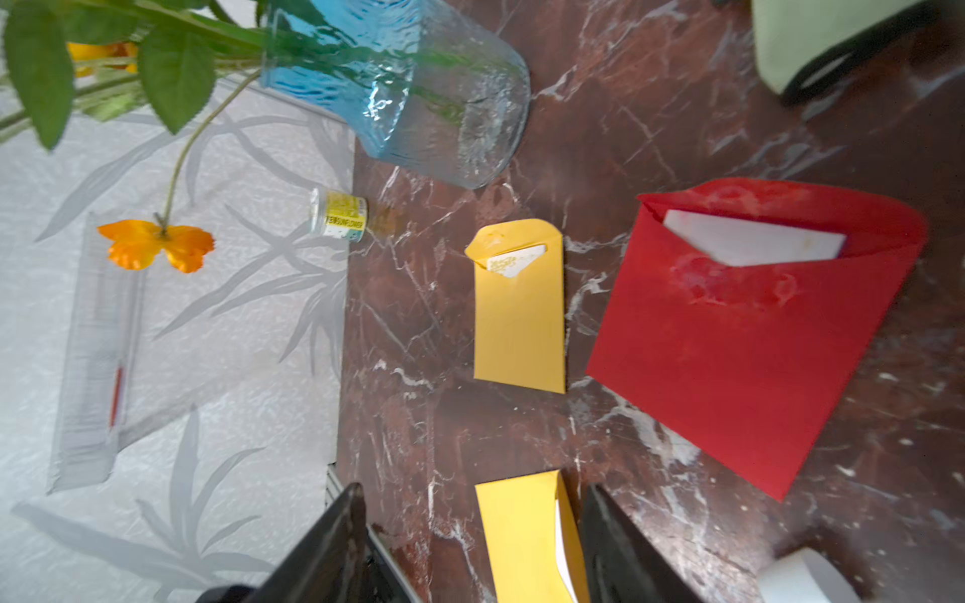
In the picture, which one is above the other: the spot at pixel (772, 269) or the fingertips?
The spot at pixel (772, 269).
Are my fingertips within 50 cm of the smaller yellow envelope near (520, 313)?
Yes.
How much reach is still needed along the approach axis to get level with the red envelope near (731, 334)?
Approximately 0.082 m.
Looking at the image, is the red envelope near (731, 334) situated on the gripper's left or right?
Right.
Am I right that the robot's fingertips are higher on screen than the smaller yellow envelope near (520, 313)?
No.
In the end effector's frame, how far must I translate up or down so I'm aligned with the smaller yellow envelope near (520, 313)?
0.048 m down.
